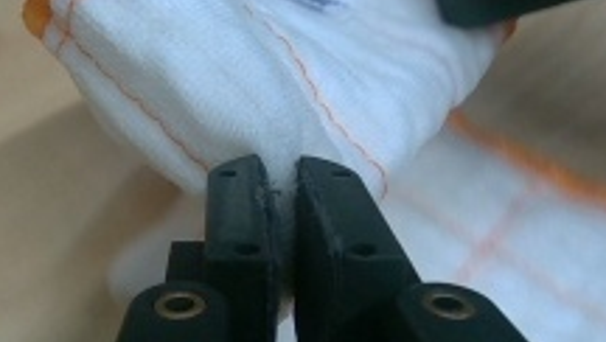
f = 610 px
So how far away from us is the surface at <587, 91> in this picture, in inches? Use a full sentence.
The distance between the lens and the surface at <587, 91> is 9.0 in.
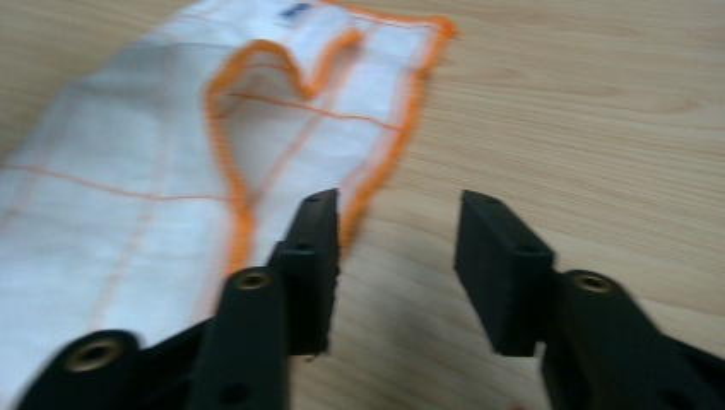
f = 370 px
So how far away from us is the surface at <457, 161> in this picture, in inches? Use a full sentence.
The distance between the lens and the surface at <457, 161> is 6.4 in.
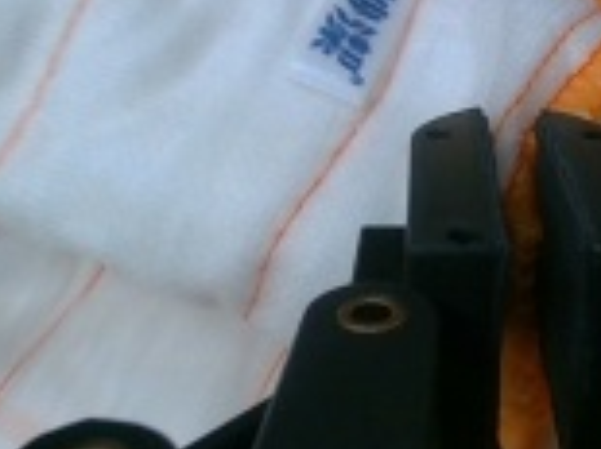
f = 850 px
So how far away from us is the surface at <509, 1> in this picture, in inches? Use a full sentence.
The distance between the lens and the surface at <509, 1> is 4.4 in.
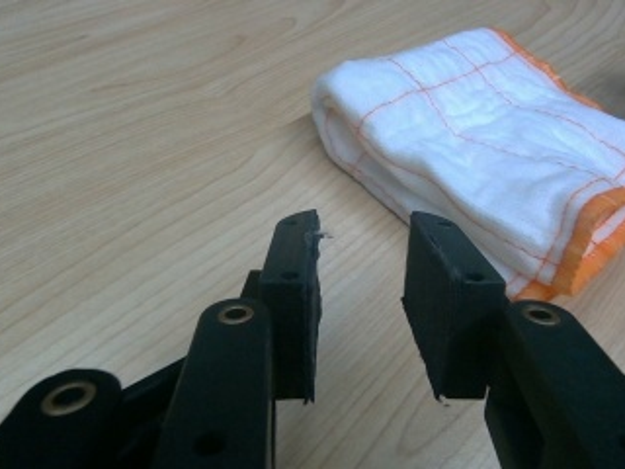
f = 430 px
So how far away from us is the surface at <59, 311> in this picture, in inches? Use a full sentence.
The distance between the lens and the surface at <59, 311> is 5.8 in.
